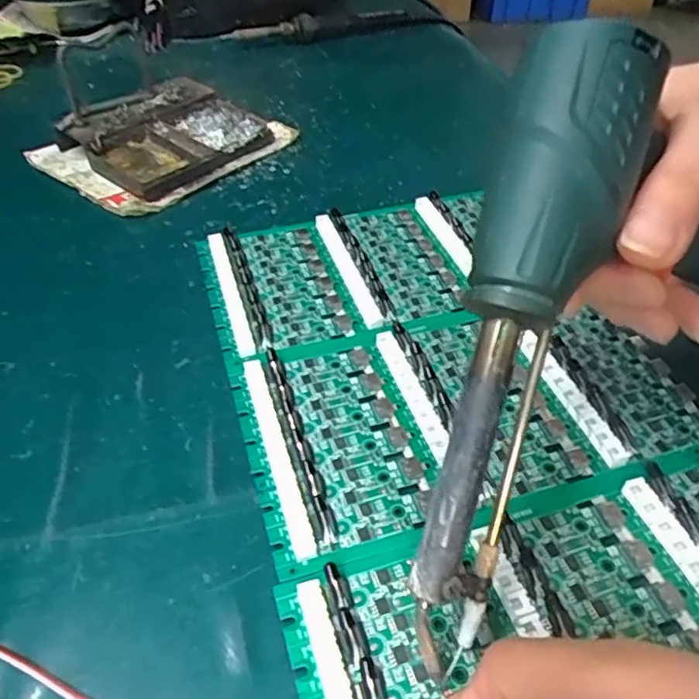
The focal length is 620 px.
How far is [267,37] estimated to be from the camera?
1.882ft

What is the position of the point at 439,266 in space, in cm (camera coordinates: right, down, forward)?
(4.9, -4.5, 33.6)

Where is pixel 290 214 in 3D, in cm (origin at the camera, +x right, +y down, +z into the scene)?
(-3.7, -8.3, 38.1)

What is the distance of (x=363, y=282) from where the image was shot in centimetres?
32.5

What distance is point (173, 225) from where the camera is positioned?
37.3cm

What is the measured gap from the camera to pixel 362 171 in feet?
1.374

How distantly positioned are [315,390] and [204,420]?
4.9 centimetres

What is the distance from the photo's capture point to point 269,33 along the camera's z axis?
573mm

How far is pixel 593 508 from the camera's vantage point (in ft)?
0.751

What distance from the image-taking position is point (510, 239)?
0.174 m

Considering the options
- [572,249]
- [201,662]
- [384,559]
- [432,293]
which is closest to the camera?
[572,249]

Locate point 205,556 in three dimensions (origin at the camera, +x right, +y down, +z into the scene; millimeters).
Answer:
(-52, 74, 221)

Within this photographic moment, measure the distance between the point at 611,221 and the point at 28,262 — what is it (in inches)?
12.11

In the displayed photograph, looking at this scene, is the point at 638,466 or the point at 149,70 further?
the point at 149,70

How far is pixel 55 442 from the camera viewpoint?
0.844ft

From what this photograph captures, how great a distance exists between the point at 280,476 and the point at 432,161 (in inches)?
10.67

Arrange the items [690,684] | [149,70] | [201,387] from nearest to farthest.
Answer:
[690,684] → [201,387] → [149,70]

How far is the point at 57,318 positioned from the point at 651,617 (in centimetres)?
28.8

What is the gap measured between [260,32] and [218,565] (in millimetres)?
515

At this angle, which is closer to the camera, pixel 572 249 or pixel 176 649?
pixel 572 249

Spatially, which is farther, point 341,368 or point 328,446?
point 341,368

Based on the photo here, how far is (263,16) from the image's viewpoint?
1.906 feet

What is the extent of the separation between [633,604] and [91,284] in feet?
0.956
